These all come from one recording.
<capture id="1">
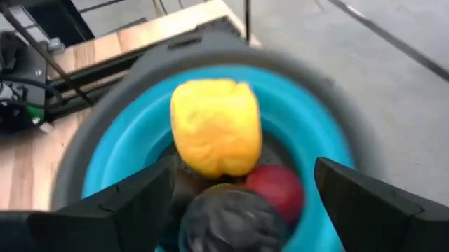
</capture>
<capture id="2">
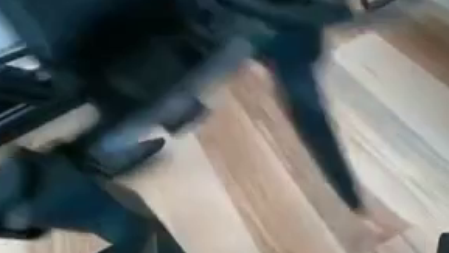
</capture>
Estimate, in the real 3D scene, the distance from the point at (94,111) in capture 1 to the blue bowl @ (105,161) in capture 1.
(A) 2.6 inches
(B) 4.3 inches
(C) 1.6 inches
(C) 1.6 inches
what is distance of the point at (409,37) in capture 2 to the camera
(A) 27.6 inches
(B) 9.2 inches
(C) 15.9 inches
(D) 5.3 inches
(C) 15.9 inches
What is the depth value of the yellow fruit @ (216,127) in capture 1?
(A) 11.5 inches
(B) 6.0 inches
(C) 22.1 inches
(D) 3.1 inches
(B) 6.0 inches
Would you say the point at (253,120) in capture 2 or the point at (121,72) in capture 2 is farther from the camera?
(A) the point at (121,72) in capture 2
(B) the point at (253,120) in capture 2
(B) the point at (253,120) in capture 2
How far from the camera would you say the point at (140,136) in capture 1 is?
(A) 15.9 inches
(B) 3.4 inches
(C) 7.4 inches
(C) 7.4 inches
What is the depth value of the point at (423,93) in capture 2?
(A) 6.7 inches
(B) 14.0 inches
(B) 14.0 inches
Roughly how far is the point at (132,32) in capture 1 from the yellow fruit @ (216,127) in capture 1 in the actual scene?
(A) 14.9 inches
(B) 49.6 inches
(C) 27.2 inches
(A) 14.9 inches
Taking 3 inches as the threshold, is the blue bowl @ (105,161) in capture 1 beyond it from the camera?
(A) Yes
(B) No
(A) Yes
